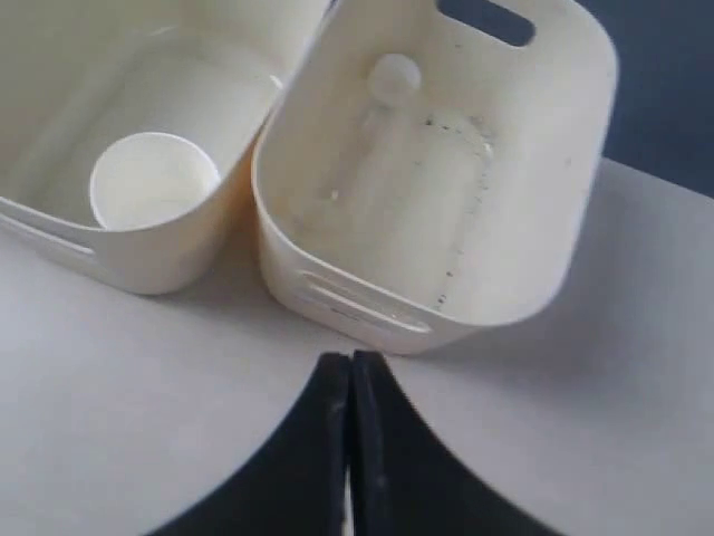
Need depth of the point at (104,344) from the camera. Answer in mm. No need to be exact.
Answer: ~367 millimeters.
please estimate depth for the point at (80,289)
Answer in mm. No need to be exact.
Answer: ~377 millimeters.
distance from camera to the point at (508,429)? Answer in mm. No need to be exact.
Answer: ~400 millimeters.
